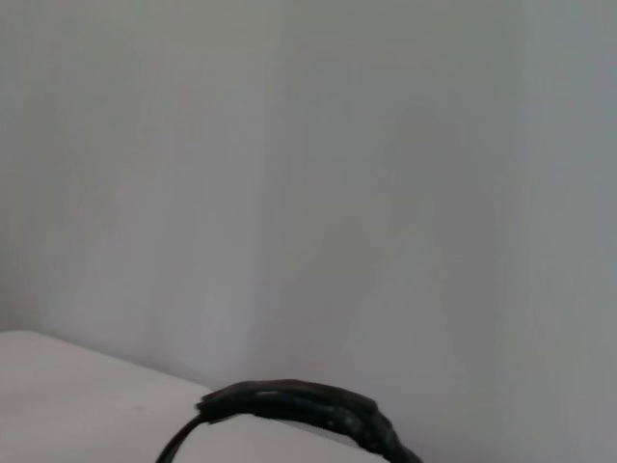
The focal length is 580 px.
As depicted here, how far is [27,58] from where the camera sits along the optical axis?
888 mm

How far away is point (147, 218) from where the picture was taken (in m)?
0.757

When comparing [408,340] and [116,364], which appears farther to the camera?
[116,364]

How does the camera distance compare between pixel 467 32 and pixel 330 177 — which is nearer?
pixel 467 32

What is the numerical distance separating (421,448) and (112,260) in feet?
1.589

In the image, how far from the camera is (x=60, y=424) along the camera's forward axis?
0.540m

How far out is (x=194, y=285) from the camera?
28.02 inches

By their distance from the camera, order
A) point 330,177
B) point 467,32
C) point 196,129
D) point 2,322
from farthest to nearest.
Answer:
point 2,322 > point 196,129 > point 330,177 > point 467,32

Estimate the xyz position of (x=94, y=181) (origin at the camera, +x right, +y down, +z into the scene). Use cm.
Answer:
(-30.5, -7.1, 81.5)

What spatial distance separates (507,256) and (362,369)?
0.184 metres

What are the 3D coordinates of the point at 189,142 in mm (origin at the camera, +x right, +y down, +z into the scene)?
(-151, -109, 705)

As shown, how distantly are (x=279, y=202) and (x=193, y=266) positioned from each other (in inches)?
6.11

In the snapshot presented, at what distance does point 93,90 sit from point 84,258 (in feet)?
0.770

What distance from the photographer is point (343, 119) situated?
579 millimetres

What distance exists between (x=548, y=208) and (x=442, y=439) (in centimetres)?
22.6

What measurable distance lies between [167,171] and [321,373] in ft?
1.047

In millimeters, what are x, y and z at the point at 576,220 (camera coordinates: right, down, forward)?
(205, -10, 460)

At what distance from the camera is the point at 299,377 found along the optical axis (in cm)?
62.3

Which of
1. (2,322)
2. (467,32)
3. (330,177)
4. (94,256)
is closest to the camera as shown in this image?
(467,32)

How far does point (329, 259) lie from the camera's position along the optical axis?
59.7cm

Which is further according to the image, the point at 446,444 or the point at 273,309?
the point at 273,309

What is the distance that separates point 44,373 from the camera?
689 mm

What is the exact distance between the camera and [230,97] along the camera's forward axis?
663mm
